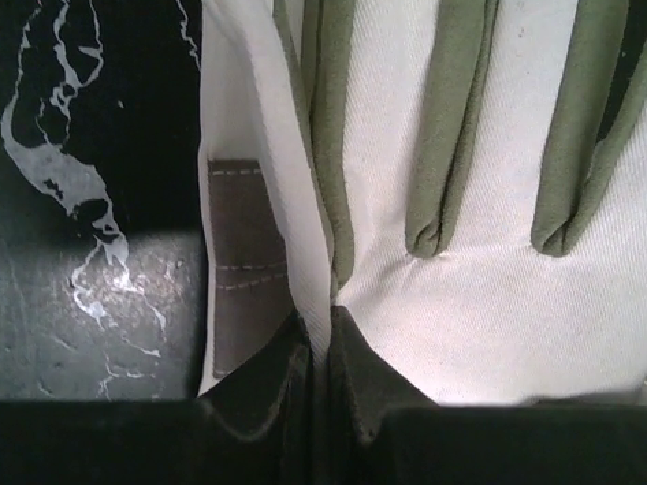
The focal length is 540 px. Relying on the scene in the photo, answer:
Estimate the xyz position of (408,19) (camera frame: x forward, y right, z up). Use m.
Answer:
(0.122, 0.019, 0.051)

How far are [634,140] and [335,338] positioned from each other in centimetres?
9.1

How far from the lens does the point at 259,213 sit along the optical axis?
0.536 feet

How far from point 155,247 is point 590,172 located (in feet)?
0.416

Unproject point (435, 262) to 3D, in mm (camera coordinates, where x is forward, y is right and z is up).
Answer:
(145, 30, -6)

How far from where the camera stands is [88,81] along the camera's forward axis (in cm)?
14.3

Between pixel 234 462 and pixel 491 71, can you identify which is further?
pixel 491 71

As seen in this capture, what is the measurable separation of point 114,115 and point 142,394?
9.6cm

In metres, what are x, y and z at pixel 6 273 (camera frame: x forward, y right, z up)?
(0.152, -0.091, -0.009)

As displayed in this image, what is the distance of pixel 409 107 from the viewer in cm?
12.8

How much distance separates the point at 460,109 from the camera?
12.8 centimetres

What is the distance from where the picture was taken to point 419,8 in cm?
12.1

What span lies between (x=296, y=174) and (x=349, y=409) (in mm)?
58

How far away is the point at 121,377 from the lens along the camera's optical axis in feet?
0.588

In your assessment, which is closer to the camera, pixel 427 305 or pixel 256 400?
pixel 256 400

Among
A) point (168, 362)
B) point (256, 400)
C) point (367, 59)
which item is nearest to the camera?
point (256, 400)

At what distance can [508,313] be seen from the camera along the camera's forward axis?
153mm

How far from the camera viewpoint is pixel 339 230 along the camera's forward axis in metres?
0.136

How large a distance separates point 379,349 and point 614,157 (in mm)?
81

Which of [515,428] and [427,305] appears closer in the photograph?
[515,428]

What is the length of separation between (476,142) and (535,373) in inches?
3.03

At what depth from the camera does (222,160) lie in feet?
0.526

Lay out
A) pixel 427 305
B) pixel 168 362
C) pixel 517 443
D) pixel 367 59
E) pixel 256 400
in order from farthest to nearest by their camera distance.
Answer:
pixel 168 362
pixel 427 305
pixel 367 59
pixel 256 400
pixel 517 443
